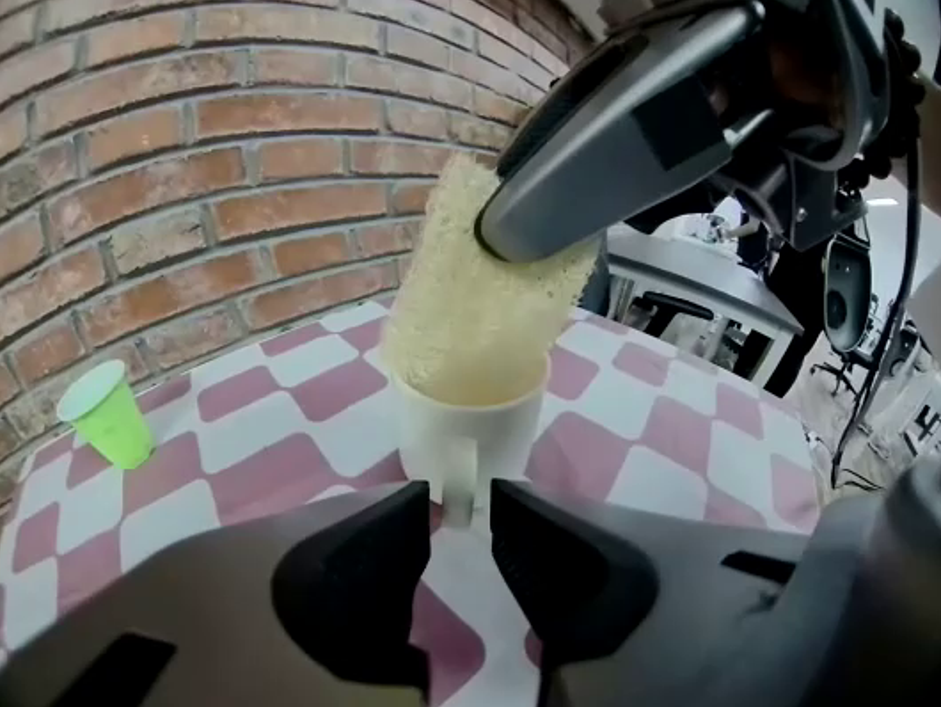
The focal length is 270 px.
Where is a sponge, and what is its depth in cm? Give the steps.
Pixel: (474, 322)
Edges: (414, 260), (562, 329)
Size in the image = √((562 - 414)² + (329 - 260)²) = 163 px
Actual size ≈ 6.5 cm
Depth = focal length · actual size / size in the image = 270 · 6.5 / 163 = 10.8 cm
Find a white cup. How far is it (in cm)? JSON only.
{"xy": [499, 439], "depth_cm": 12.2}
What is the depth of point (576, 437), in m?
0.211
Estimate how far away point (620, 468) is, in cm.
18.5
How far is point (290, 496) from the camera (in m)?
0.155
